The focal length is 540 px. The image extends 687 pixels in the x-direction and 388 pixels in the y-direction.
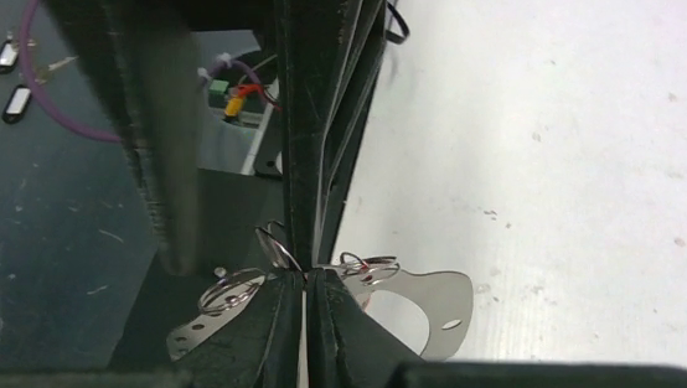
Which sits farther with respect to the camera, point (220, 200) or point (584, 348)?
point (220, 200)

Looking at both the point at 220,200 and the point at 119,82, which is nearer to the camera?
the point at 119,82

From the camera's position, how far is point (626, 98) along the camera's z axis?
460mm

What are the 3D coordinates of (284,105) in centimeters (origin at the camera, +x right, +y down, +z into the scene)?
(-1.4, -2.0, 12.3)

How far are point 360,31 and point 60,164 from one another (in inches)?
15.90

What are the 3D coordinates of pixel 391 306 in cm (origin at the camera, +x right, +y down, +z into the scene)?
(3.3, 7.8, 37.3)

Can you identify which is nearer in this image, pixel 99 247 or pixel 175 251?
pixel 175 251

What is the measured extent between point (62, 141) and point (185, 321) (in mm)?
221

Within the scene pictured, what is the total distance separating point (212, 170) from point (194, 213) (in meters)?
0.299

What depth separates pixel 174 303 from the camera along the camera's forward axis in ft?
1.248

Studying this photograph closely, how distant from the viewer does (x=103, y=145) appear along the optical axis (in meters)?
0.467

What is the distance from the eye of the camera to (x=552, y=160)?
431 millimetres

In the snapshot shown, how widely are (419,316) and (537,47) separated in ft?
0.911

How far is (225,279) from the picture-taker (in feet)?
1.271

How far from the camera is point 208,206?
1.389ft

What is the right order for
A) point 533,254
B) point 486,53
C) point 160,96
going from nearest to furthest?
point 160,96 < point 533,254 < point 486,53

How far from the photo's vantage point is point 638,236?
393mm

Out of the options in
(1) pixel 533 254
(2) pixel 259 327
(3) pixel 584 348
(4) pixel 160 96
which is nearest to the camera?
(2) pixel 259 327

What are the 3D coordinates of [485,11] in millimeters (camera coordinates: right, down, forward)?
(134, -173, 526)

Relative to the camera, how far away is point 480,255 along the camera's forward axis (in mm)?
391

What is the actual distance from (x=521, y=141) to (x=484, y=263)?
0.377ft

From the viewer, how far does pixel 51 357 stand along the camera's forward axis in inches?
14.45

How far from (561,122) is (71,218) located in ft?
1.340
